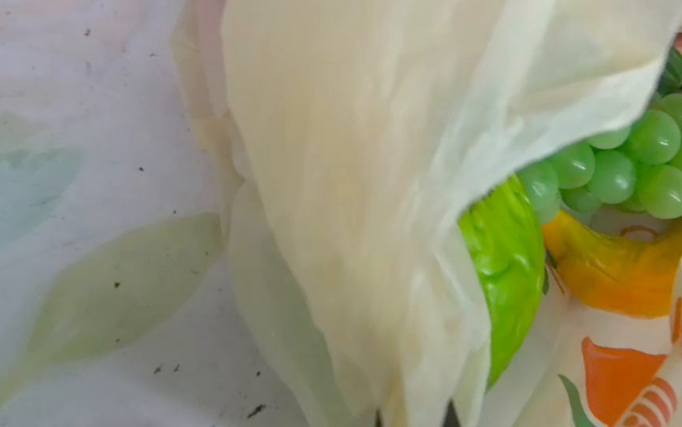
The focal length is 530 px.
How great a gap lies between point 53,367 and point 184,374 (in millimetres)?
30

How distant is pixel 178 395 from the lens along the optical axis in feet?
0.53

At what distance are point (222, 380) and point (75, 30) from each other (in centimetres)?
10.1

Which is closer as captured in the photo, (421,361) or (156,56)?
(421,361)

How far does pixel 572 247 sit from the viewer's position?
199 millimetres

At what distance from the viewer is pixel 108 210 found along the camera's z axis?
0.516ft

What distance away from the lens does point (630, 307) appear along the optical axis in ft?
0.64

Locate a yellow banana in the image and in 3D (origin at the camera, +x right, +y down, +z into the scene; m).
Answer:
[620, 277], at (0.105, 0.022, 0.194)

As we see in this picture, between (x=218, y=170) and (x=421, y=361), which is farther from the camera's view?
(x=218, y=170)

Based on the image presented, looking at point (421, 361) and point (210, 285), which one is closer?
point (421, 361)

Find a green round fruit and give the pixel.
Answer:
(506, 277)

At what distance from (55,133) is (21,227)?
23 mm

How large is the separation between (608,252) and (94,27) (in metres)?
0.19

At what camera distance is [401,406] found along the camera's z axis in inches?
3.43

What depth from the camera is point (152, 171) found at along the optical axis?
162mm

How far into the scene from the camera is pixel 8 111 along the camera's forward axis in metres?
0.15

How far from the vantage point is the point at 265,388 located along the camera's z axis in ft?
0.56

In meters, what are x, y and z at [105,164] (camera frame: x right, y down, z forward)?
(-0.064, -0.014, 0.158)

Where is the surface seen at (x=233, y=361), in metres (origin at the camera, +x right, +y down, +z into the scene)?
(-0.029, 0.037, 0.167)
